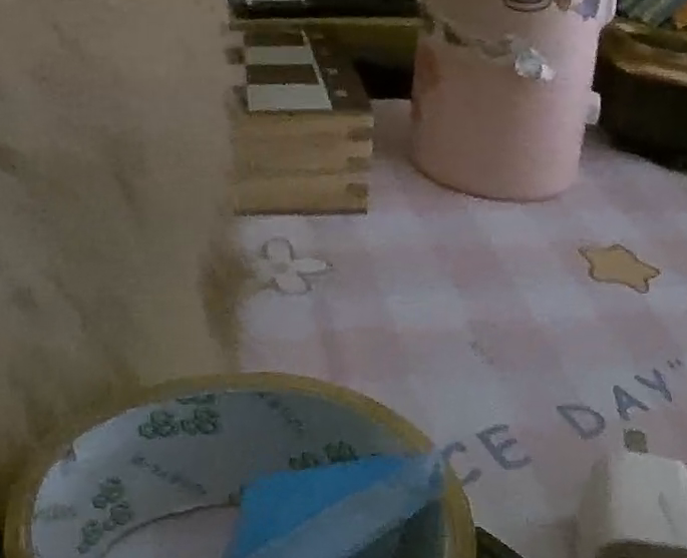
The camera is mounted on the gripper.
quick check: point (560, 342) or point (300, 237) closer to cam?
point (560, 342)

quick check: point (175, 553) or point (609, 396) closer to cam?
point (175, 553)

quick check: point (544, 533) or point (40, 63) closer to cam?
point (40, 63)

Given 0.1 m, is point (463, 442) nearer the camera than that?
no

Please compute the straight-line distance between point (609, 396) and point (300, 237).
0.133 m

